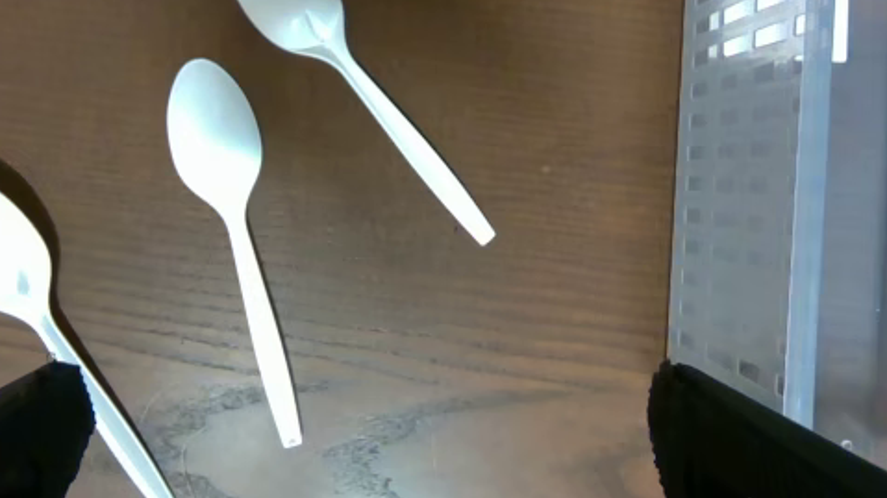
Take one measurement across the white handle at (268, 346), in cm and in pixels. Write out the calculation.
Real size ≈ 10.0 cm
Opposite edges: (235, 221), (294, 445)
Size in the image = √((294 − 235)² + (445 − 221)²) = 232 px
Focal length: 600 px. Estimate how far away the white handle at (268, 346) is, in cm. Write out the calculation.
Distance = focal length × real size / size in the image = 600 × 10.0 / 232 = 25.9 cm
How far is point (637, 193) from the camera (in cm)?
27.1
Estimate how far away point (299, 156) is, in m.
0.257
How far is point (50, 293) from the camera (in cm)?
24.9
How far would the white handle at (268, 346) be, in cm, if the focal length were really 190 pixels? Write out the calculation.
Distance = focal length × real size / size in the image = 190 × 10.0 / 232 = 8.2 cm
